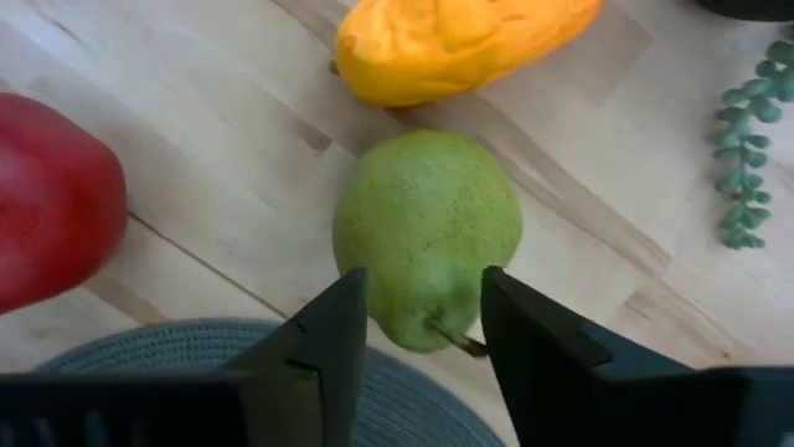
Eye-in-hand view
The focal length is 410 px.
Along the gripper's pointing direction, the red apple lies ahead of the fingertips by 33mm.
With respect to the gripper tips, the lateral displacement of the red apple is 125mm left.
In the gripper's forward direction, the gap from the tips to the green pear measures 28mm.
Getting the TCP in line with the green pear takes 0mm left and 5mm up.
